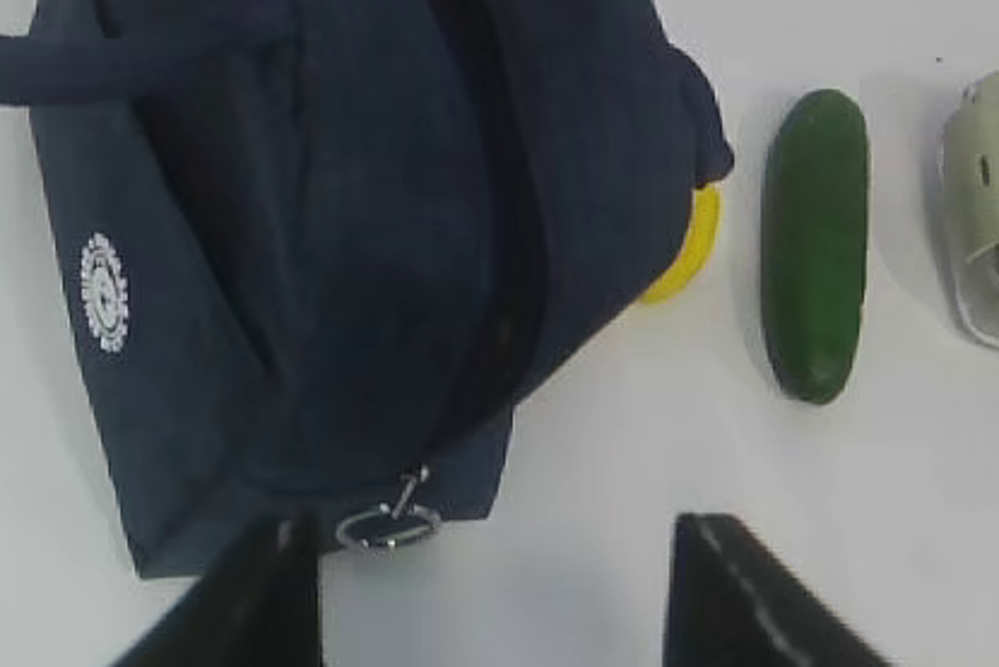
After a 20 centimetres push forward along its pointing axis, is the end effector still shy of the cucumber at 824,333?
yep
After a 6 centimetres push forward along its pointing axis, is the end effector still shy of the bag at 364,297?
yep
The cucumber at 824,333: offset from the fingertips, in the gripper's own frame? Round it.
Move 12 centimetres right, 10 centimetres down and 30 centimetres forward.
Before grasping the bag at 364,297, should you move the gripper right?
nope
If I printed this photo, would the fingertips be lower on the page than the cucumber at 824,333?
Yep.
